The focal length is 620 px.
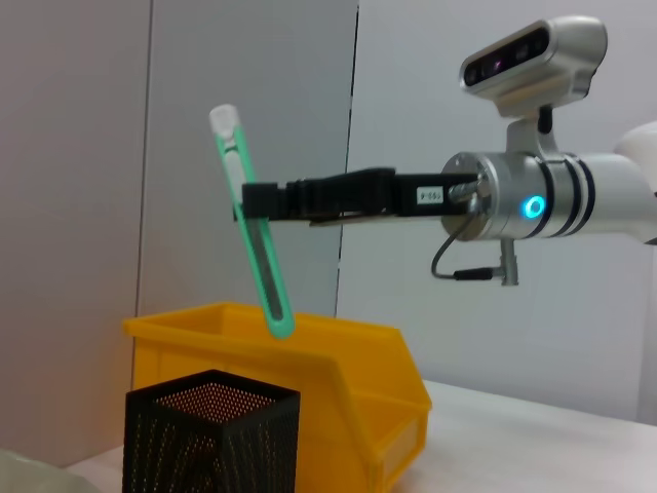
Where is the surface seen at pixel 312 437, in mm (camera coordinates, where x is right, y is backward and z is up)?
(-6, -434, -130)

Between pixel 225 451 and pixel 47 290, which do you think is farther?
pixel 47 290

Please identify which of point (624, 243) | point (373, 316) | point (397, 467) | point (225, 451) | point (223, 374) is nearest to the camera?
point (225, 451)

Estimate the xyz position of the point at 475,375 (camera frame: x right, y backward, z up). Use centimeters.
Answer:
(20.6, -84.1, -16.9)

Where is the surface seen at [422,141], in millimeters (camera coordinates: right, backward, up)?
(138, -859, 148)

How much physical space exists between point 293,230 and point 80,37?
0.366 m

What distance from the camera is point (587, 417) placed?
2.373 feet

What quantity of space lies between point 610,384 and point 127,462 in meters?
0.633

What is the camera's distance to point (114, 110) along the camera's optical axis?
0.514 meters

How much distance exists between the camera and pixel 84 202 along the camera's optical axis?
497 millimetres

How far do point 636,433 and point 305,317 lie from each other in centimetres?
39.1

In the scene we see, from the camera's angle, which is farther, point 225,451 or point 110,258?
point 110,258

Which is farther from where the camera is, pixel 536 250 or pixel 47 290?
pixel 536 250

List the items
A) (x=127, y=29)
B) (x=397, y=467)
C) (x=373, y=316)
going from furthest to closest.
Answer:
(x=373, y=316), (x=127, y=29), (x=397, y=467)

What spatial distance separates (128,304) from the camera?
54.8 cm

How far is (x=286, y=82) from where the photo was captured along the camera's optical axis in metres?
0.740

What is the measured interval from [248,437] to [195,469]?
0.031 metres

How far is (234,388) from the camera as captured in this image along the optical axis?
0.400m

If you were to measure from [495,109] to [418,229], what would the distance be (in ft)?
0.612

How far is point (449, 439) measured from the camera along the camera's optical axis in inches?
24.70

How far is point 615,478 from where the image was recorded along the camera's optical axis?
1.822ft

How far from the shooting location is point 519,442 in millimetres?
630

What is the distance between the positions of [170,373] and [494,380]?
0.496m
